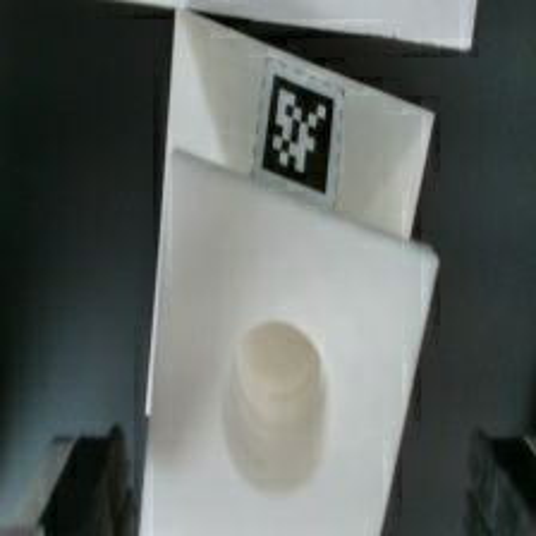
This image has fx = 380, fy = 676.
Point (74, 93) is zero inches above the table.
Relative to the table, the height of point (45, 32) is zero inches.
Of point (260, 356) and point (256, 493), point (256, 493) is higher.
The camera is five inches above the table.
